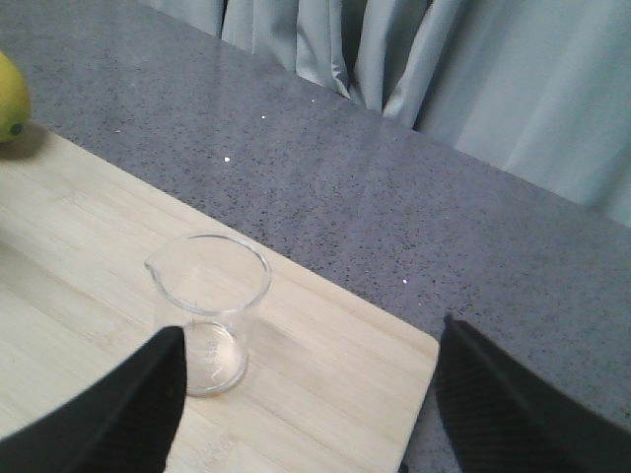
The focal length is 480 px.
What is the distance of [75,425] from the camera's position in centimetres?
7.4

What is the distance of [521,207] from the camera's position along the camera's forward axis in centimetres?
48.8

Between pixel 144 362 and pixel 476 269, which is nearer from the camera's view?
pixel 144 362

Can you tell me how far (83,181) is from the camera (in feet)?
1.073

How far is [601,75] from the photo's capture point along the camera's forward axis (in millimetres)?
468

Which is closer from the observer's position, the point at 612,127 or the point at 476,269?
the point at 476,269

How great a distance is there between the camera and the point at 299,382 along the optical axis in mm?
245

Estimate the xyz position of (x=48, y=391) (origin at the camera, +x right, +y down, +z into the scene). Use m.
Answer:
(-0.117, 0.072, 0.211)

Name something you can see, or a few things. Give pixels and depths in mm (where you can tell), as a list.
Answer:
- beaker (209,309)
- lemon (13,98): 311 mm

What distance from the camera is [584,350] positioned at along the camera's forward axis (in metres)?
0.343

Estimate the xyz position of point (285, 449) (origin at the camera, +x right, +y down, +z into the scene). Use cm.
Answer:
(-1.5, 9.9, 21.6)

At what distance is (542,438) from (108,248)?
0.877ft

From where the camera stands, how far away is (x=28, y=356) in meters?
0.221

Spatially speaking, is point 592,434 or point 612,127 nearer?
point 592,434

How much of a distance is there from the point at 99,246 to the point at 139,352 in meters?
0.209

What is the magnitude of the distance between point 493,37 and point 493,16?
2.1cm

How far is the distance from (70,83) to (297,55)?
0.905ft

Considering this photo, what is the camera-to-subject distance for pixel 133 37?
23.28 inches
